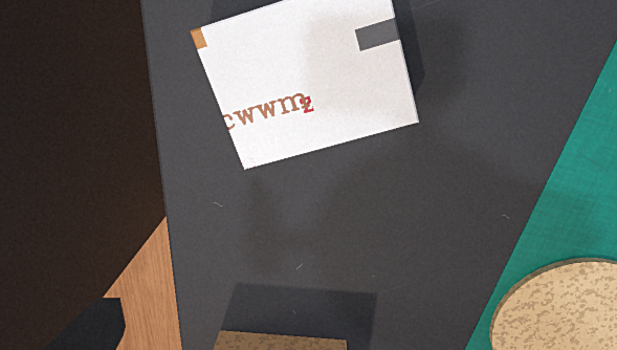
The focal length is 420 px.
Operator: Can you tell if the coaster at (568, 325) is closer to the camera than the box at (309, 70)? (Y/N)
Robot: N
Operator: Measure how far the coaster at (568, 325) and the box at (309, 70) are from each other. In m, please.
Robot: 0.205 metres
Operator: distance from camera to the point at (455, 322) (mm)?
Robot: 245 millimetres
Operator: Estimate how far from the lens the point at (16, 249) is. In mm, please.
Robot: 513 millimetres
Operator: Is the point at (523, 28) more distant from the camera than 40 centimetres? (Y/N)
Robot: N
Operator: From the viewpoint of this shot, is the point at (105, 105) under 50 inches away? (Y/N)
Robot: Y
